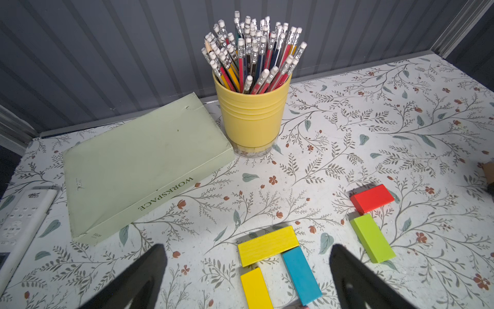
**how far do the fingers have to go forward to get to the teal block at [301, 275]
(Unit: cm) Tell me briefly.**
About 8.0 centimeters along the axis.

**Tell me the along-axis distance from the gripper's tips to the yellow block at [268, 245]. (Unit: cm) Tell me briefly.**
11.2 centimeters forward.

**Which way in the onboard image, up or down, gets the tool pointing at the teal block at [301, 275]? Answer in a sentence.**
I'd say down.

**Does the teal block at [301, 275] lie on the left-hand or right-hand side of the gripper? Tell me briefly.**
Right, no doubt.

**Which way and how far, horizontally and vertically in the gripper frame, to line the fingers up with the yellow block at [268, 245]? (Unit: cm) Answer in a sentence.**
You'd move 3.3 centimeters right and 14.5 centimeters down.

